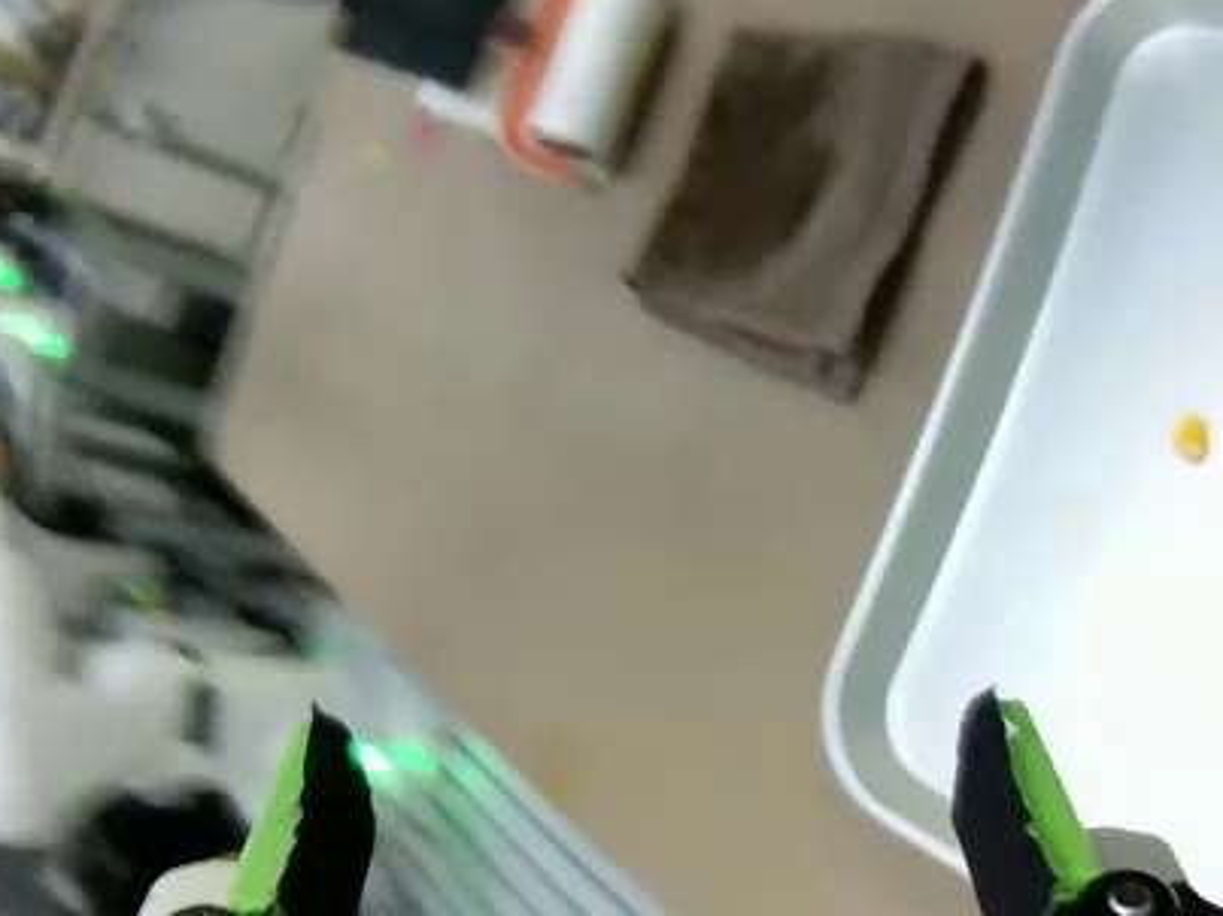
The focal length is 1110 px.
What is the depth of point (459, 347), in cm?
73.1
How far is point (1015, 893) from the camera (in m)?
0.104
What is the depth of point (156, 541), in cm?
225.0
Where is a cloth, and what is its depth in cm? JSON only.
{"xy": [830, 131], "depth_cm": 52.0}
